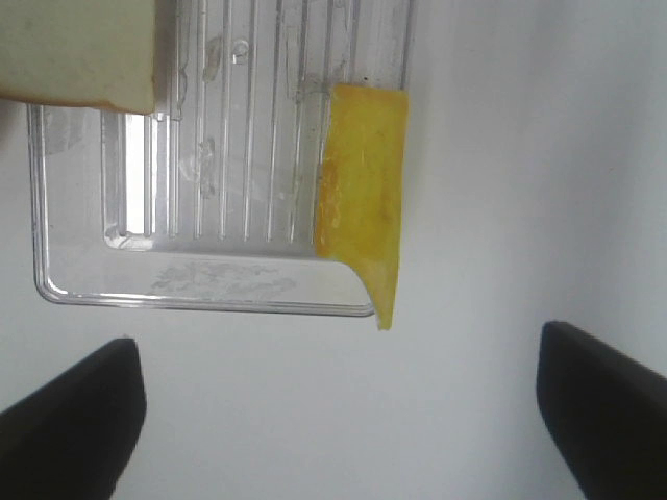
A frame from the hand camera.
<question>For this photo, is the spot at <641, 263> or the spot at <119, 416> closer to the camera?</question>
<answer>the spot at <119, 416></answer>
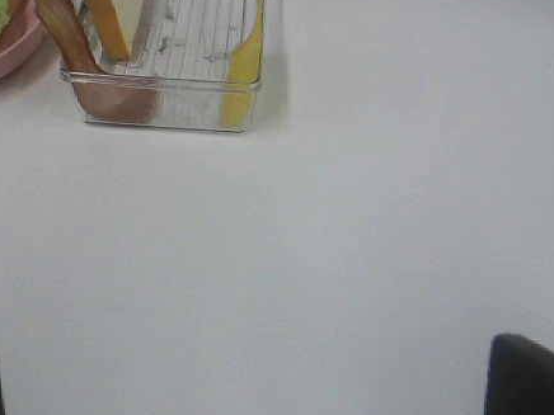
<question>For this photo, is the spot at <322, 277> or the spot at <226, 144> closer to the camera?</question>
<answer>the spot at <322, 277></answer>
